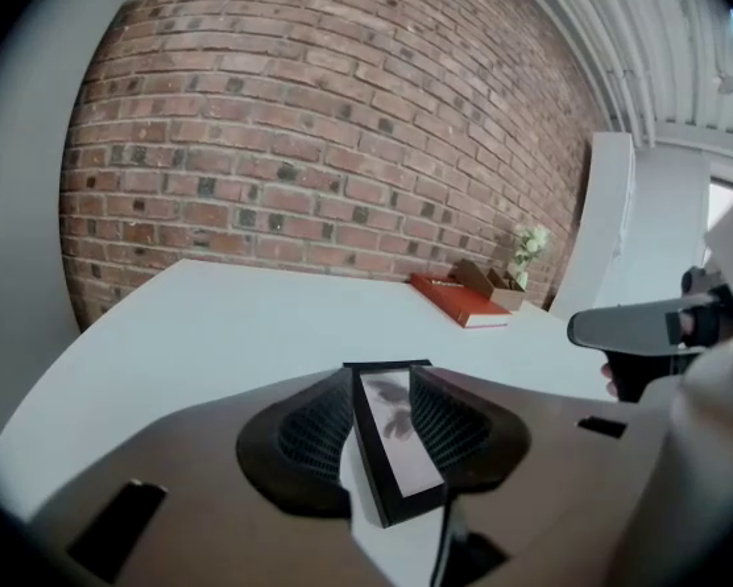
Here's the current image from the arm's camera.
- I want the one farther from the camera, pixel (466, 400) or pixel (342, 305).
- pixel (342, 305)
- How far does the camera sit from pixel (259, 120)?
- 30.2 centimeters
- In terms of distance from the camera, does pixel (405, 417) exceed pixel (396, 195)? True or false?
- false
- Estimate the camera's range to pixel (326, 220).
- 44.2 centimeters
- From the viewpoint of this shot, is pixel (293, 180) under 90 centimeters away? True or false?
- true
